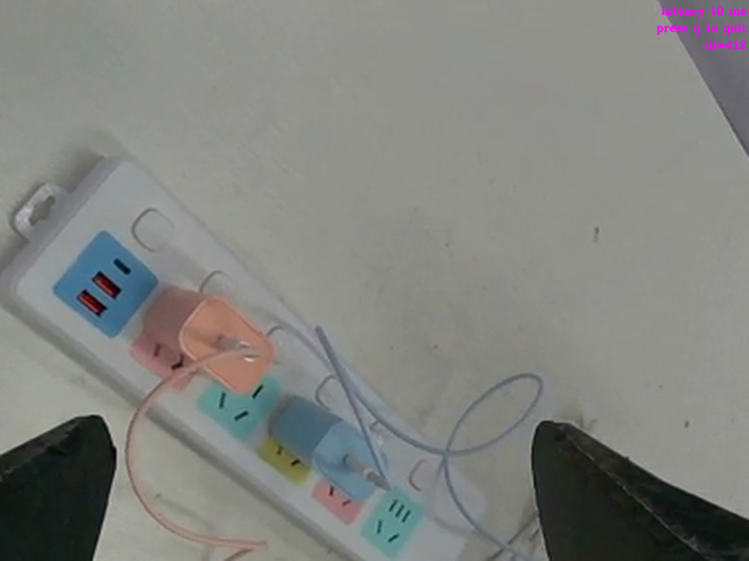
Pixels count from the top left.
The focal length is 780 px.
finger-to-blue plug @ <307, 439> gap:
0.208 m.
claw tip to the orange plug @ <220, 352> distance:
0.172 m.
